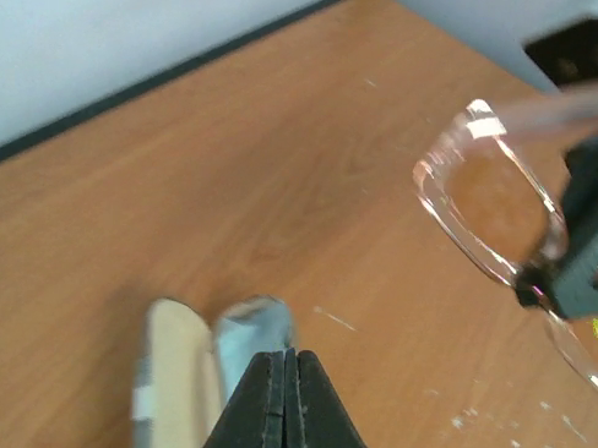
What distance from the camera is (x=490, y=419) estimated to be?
356mm

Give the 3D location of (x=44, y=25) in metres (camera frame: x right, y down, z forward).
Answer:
(-0.194, -0.152, 0.349)

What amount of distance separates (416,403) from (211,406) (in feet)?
0.479

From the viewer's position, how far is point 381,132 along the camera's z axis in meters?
0.515

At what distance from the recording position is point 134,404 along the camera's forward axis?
0.293 metres

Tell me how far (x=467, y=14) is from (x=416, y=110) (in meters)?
0.258

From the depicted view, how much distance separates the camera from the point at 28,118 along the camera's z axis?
393mm

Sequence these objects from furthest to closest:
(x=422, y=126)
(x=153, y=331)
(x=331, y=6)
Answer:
1. (x=331, y=6)
2. (x=422, y=126)
3. (x=153, y=331)

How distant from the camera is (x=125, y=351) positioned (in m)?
0.310

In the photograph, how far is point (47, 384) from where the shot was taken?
28.5 centimetres

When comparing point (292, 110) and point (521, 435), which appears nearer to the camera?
point (521, 435)

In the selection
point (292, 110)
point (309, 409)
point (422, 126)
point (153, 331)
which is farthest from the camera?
point (422, 126)

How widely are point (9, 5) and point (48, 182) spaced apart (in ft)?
0.426

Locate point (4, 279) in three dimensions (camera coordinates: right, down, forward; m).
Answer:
(-0.198, 0.038, 0.313)

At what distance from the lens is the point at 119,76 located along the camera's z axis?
449 mm

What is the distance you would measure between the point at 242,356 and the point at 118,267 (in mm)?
113

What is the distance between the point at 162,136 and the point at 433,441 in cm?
32.5

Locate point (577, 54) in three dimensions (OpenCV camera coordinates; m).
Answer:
(0.114, -0.069, 0.197)

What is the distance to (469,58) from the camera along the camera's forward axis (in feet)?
2.174

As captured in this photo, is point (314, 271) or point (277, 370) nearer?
point (277, 370)

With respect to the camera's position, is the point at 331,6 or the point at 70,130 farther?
the point at 331,6

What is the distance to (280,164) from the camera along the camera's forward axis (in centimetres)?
44.5

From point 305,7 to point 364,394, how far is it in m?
0.505
